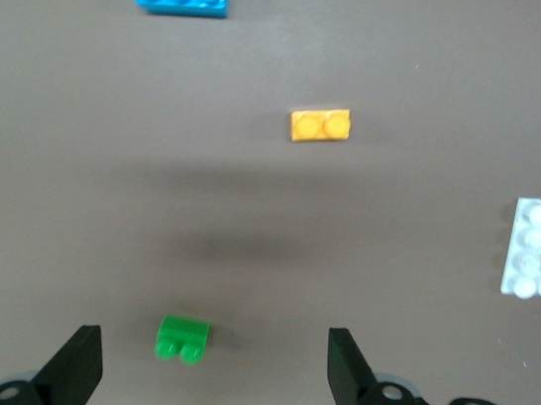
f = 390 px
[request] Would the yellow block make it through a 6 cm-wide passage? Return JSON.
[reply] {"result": true}
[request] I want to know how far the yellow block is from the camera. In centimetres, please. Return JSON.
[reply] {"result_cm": 41.1}
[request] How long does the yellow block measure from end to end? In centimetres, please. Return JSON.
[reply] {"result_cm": 6.2}
